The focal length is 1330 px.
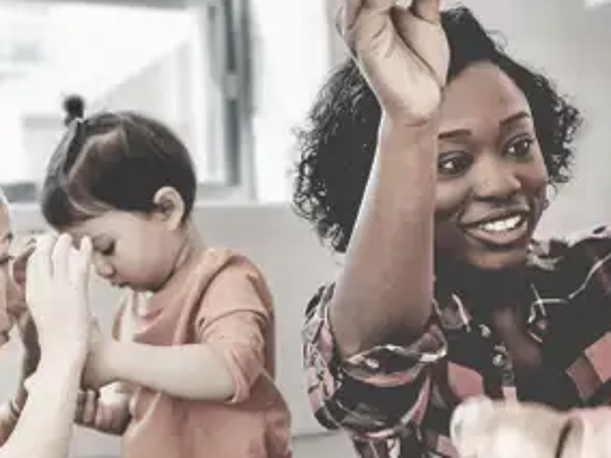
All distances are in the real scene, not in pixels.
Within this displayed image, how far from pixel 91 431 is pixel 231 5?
431 mm

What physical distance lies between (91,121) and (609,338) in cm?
52

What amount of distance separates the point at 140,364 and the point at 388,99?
0.35 meters

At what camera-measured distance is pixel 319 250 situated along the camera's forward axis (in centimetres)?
112

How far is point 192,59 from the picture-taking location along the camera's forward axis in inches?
51.1

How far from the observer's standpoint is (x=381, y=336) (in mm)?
1049

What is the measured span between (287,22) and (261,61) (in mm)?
52

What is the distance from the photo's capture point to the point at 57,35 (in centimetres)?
128

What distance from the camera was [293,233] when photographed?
116 cm

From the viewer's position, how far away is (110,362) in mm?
1182

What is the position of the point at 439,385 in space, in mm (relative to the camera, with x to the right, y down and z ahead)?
(105, 123, 1039)

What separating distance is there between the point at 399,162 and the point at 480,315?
5.4 inches

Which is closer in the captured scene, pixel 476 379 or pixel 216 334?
pixel 476 379

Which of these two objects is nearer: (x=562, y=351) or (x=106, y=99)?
(x=562, y=351)

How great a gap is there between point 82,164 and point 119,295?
127 millimetres

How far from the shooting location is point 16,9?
1272 millimetres

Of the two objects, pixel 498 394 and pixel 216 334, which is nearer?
pixel 498 394

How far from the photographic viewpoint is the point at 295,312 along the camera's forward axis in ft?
3.73

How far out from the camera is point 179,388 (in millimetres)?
1218

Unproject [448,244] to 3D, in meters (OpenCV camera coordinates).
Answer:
(0.11, 0.01, 1.04)

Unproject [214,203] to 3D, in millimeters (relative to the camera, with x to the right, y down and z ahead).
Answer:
(-85, -24, 1235)
